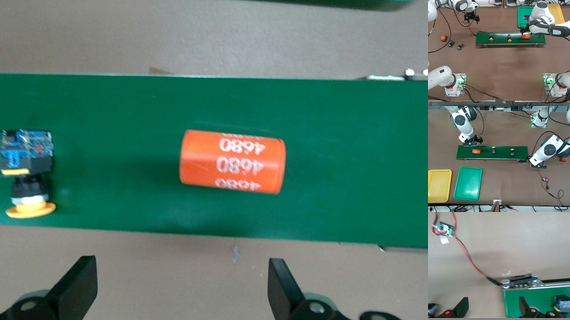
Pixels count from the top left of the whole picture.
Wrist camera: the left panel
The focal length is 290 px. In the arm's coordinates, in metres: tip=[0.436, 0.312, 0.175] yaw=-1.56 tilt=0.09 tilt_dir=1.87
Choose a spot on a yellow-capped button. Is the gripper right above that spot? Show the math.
Yellow-capped button: pixel (25, 170)
Going straight down, the gripper lands at: (202, 205)
Offset right in the picture ≈ -0.158 m
Offset up in the picture ≈ 0.037 m
Picture right, in the arm's axes = (cos(yaw), sin(yaw)) = (cos(-1.56), sin(-1.56)) = (0.011, -1.000)
Picture up, in the arm's axes = (-sin(yaw), cos(yaw)) = (1.000, 0.011)
Move = offset right × picture right + offset up × picture up = -0.158 × (0.011, -1.000) + 0.037 × (1.000, 0.011) = (0.035, 0.158) m
Target = tip + move = (0.436, 0.312) + (0.035, 0.158) = (0.471, 0.470) m
Length of the move = √(0.035² + 0.158²) = 0.162 m
Lined up (within 0.02 m)? 0.162 ≥ 0.02, so no
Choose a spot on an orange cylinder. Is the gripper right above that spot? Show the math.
Orange cylinder: pixel (233, 161)
Going straight down, the gripper lands at: (202, 205)
Offset right in the picture ≈ 0.028 m
Offset up in the picture ≈ 0.050 m
Picture right, in the arm's axes = (cos(yaw), sin(yaw)) = (cos(-1.56), sin(-1.56)) = (0.011, -1.000)
Picture up, in the arm's axes = (-sin(yaw), cos(yaw)) = (1.000, 0.011)
Move = offset right × picture right + offset up × picture up = 0.028 × (0.011, -1.000) + 0.050 × (1.000, 0.011) = (0.050, -0.027) m
Target = tip + move = (0.436, 0.312) + (0.050, -0.027) = (0.486, 0.285) m
Length of the move = √(0.050² + (-0.027)²) = 0.057 m
Lined up (within 0.02 m)? 0.057 ≥ 0.02, so no
